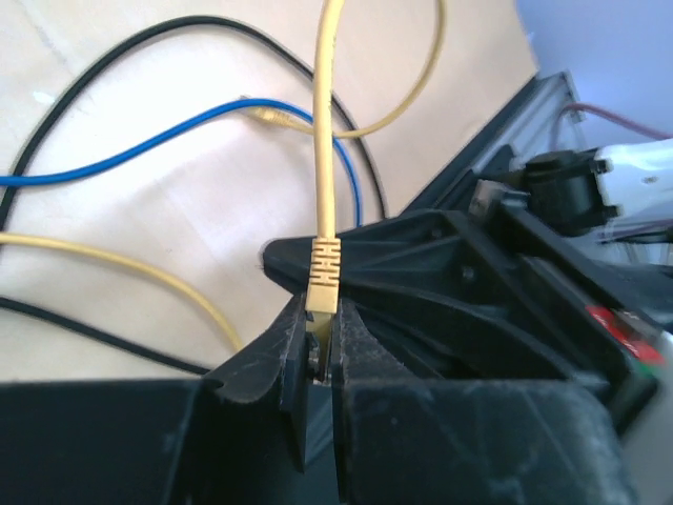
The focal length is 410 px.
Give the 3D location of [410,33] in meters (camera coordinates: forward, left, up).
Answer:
(0.462, -0.080, 0.255)

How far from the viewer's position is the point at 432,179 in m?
0.474

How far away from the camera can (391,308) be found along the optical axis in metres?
0.147

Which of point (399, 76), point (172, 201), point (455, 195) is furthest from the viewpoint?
point (455, 195)

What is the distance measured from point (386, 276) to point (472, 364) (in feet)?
0.145

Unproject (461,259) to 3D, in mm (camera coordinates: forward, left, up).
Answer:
(162, -48, 0)

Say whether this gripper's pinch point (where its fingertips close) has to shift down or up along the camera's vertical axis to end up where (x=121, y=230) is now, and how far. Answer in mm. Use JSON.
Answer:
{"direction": "up", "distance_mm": 35}

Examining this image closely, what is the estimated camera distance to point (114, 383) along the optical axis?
0.112 ft

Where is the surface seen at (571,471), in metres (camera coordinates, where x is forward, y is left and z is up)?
(0.029, -0.017, -0.015)

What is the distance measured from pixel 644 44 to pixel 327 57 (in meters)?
0.669

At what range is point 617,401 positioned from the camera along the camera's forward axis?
0.338ft

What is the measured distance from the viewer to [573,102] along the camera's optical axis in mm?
691

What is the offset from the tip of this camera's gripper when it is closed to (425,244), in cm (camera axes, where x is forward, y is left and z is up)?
(1.6, -4.0, 2.2)

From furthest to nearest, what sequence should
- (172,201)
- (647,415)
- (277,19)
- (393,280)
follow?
(277,19)
(172,201)
(393,280)
(647,415)

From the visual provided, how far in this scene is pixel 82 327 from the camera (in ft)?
0.840

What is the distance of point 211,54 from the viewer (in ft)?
1.044

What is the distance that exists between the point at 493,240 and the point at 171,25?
278mm

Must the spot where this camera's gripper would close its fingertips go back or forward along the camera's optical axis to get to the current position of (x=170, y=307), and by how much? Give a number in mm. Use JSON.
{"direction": "forward", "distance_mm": 143}

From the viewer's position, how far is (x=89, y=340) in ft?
0.857

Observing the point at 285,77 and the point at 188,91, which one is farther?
the point at 285,77

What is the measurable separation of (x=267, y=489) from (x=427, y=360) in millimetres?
88

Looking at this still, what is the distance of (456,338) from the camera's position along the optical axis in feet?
0.440

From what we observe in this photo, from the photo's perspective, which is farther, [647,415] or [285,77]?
[285,77]

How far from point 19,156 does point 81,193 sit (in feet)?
0.121

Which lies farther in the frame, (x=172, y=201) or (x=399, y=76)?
(x=399, y=76)

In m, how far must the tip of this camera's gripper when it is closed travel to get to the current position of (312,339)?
0.030

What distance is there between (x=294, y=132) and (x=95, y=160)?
161 millimetres
